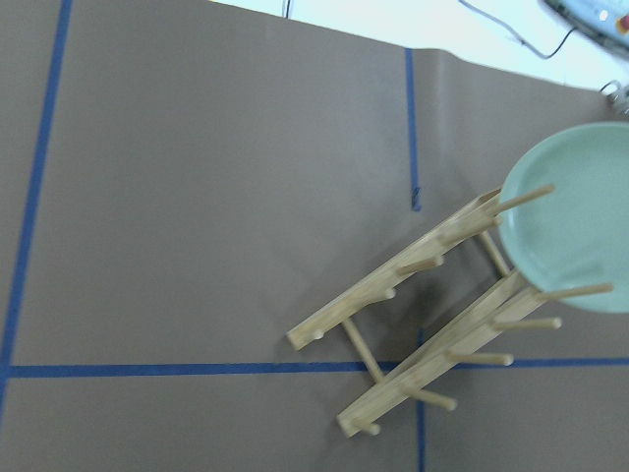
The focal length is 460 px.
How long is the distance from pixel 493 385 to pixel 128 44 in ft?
1.819

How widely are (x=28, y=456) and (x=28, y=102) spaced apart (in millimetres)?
312

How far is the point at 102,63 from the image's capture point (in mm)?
460

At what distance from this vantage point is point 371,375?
487mm

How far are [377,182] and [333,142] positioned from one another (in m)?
0.071

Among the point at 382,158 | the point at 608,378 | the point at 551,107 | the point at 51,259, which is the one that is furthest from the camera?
the point at 551,107

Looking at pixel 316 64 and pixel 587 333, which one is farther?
pixel 587 333

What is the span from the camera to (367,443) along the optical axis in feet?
1.542

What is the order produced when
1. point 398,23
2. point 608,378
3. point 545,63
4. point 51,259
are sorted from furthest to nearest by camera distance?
point 545,63
point 398,23
point 608,378
point 51,259

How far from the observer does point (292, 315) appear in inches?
18.57

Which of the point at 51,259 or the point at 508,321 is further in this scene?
the point at 508,321

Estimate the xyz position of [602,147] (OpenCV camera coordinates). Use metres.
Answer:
(0.277, -0.087, 0.439)

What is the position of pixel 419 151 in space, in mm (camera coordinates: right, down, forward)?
(131, -109, 573)

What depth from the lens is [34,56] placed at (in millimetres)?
438

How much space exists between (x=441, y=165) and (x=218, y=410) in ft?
1.274

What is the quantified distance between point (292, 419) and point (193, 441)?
9.5cm

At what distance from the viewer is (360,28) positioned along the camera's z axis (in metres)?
0.713

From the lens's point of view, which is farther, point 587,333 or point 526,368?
point 587,333

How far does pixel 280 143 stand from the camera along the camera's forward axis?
509mm

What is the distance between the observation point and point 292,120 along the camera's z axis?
0.521 metres

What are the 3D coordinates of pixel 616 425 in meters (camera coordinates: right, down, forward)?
(0.391, 0.242, 0.588)

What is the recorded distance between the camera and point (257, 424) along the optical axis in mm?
437

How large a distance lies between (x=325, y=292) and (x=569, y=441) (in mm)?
362
